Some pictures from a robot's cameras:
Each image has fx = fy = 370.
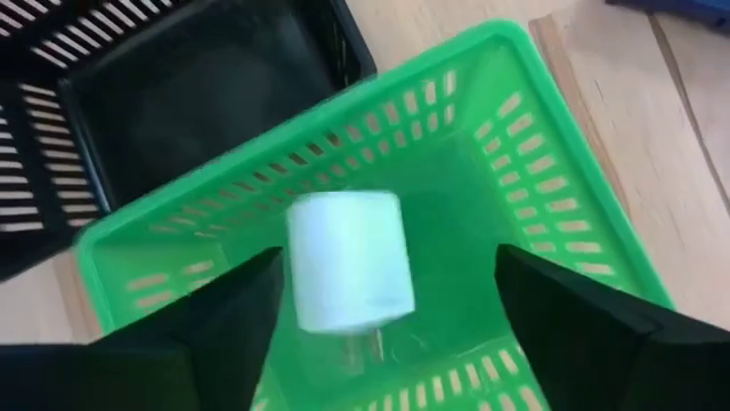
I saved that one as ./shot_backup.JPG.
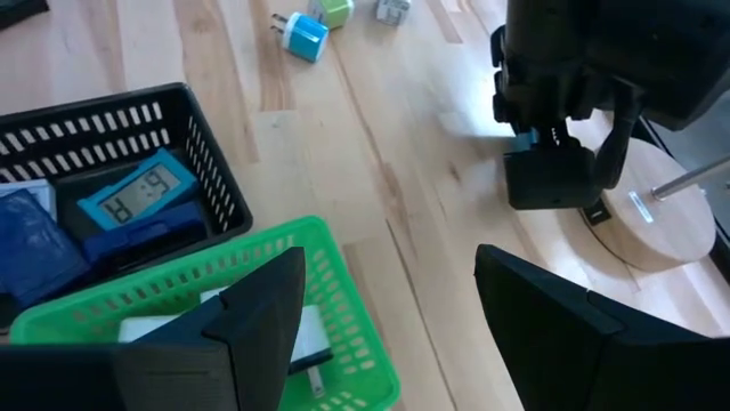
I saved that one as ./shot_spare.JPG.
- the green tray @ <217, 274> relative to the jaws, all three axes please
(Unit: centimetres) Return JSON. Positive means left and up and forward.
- {"left_cm": 9.6, "up_cm": -5.9, "forward_cm": 9.2}
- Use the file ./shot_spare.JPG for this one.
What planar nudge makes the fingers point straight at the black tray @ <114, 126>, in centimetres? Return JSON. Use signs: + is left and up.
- {"left_cm": 17.1, "up_cm": 1.8}
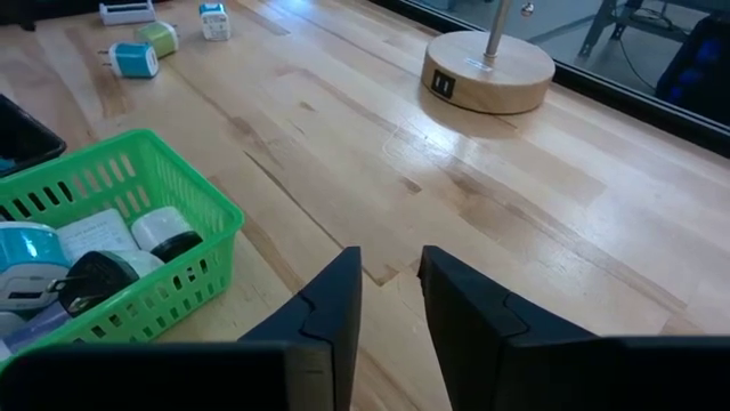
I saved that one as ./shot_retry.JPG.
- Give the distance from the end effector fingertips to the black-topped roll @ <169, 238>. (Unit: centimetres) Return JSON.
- {"value_cm": 15.0}
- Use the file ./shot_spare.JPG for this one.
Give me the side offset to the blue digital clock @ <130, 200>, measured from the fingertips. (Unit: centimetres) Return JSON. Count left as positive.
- {"left_cm": 16.1}
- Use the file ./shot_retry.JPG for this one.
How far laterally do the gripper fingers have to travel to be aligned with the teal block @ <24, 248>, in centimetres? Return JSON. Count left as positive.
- {"left_cm": 17.0}
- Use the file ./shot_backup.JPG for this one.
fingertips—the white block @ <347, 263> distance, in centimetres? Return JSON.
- {"value_cm": 2.6}
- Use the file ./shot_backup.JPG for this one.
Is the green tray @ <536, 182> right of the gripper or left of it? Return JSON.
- {"value": "right"}
